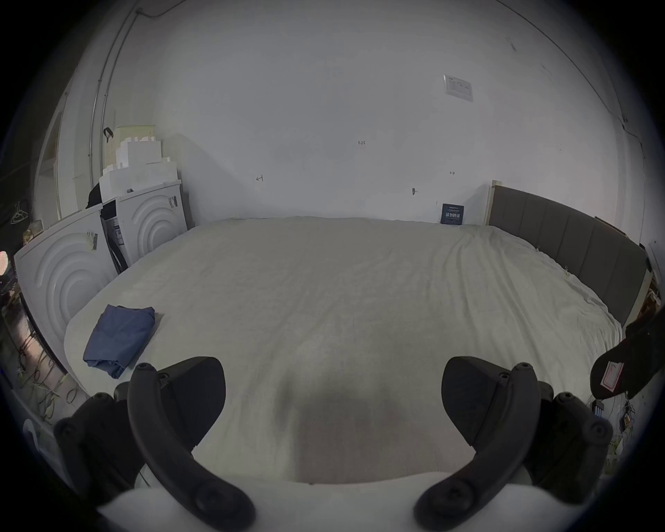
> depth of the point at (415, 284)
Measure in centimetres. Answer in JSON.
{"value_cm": 48.4}
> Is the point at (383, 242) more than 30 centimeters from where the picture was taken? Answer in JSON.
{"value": true}
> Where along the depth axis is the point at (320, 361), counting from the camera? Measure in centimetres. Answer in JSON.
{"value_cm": 29.5}
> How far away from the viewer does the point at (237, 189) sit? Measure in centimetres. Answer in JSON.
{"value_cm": 116.8}
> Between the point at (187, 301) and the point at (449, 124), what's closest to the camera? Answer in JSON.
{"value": "point at (187, 301)"}
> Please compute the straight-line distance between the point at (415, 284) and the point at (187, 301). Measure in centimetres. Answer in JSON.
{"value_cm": 59.9}
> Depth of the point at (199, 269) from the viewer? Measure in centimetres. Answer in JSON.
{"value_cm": 56.4}
